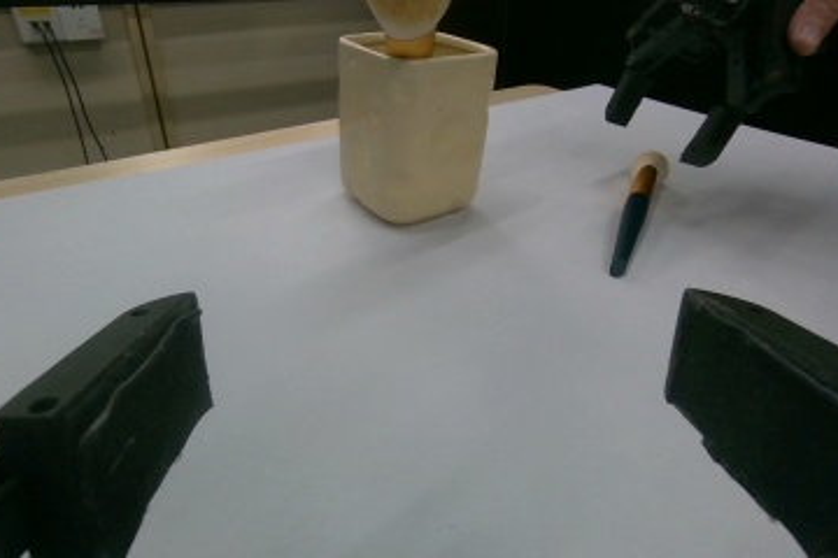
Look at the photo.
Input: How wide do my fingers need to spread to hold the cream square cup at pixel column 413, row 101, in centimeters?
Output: Approx. 9.5 centimeters
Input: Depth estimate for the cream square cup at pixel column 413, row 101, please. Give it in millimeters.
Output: Approx. 291 millimeters
